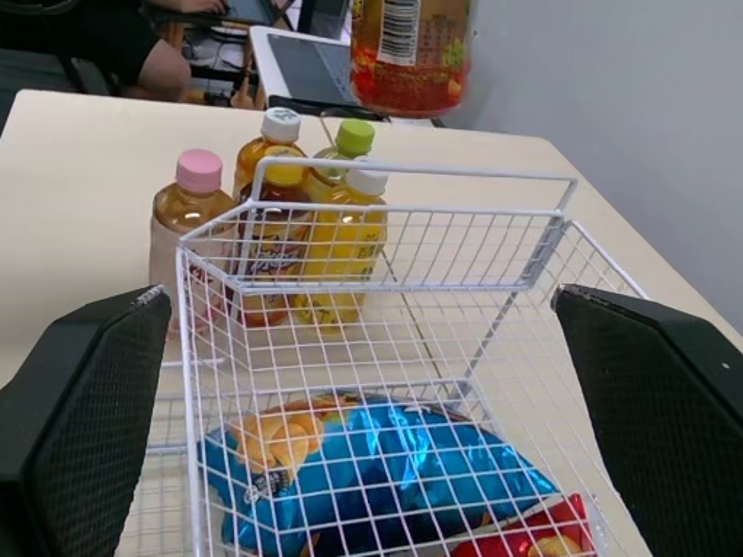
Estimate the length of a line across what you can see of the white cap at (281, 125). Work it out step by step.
Real size ≈ 3.2 cm
Edge pixels: (262, 125), (300, 125)
Size in the image = 300 - 262 = 38 px
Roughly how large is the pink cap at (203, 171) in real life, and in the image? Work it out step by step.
Real size ≈ 3.1 cm
Edge pixels: (176, 171), (221, 171)
Size in the image = 221 - 176 = 45 px
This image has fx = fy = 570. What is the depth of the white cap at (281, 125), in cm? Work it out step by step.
Depth = focal length · real size / size in the image = 570 · 3.2 / 38 = 48.0 cm
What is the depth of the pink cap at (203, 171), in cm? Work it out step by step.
Depth = focal length · real size / size in the image = 570 · 3.1 / 45 = 39.3 cm
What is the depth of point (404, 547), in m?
0.276
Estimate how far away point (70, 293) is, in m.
0.476
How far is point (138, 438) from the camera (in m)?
0.085
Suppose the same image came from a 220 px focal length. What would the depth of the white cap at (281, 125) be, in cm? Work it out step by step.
Depth = focal length · real size / size in the image = 220 · 3.2 / 38 = 18.5 cm
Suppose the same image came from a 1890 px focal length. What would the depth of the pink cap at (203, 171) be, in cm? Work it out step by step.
Depth = focal length · real size / size in the image = 1890 · 3.1 / 45 = 130.2 cm
